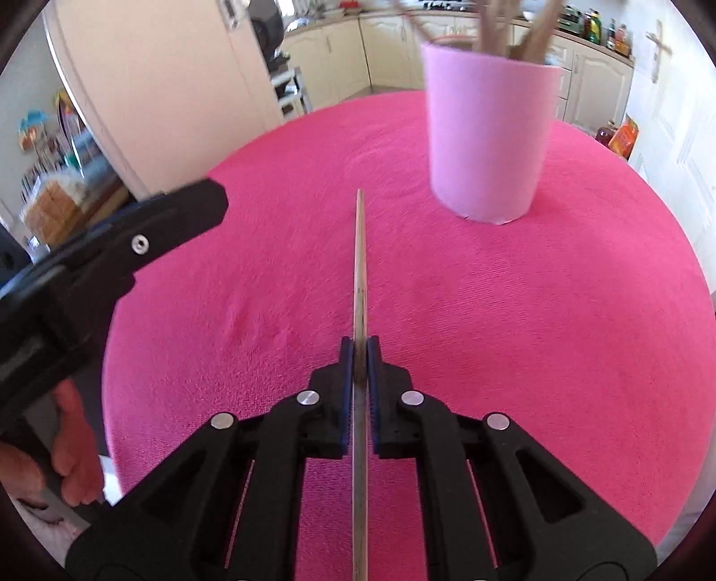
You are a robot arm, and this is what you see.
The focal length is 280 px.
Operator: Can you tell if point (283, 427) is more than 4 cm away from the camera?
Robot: Yes.
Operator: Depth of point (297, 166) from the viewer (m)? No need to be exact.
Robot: 0.25 m from the camera.
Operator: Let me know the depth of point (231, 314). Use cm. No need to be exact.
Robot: Its depth is about 17 cm.
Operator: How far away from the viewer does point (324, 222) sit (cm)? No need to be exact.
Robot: 20 cm, roughly.
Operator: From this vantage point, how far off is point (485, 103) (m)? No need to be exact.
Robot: That's 0.11 m.
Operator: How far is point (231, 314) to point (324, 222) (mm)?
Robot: It's about 94 mm.
